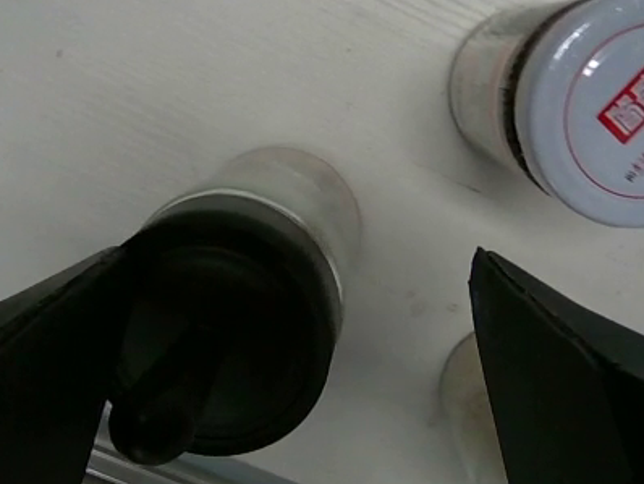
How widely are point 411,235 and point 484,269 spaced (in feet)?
0.413

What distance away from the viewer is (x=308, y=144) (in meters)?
0.251

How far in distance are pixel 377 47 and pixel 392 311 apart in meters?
0.110

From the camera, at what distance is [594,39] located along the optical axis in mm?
150

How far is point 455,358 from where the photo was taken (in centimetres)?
27.6

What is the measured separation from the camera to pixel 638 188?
0.529 feet

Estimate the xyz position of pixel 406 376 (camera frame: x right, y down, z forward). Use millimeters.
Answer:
(37, 59, 283)

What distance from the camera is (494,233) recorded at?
26.4 cm

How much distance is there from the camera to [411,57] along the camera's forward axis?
0.242m

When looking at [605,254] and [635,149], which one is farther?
[605,254]

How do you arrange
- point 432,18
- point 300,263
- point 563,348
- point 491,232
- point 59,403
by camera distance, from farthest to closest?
point 491,232, point 432,18, point 300,263, point 59,403, point 563,348

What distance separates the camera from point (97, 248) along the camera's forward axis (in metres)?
0.263

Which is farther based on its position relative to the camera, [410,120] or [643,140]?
[410,120]

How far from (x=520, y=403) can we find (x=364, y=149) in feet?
0.506

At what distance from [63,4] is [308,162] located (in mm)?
110

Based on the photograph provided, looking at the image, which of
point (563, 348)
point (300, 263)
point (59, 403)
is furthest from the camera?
point (300, 263)

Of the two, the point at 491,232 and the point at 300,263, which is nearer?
the point at 300,263

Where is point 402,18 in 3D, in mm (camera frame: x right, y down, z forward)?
(31, -86, 237)

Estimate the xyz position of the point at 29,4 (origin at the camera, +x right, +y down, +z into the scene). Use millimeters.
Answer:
(-110, -90, 233)

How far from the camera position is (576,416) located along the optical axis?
88 mm

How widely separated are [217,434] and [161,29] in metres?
0.157

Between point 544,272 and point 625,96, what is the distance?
12.8 cm

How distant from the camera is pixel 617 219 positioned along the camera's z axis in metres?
0.165
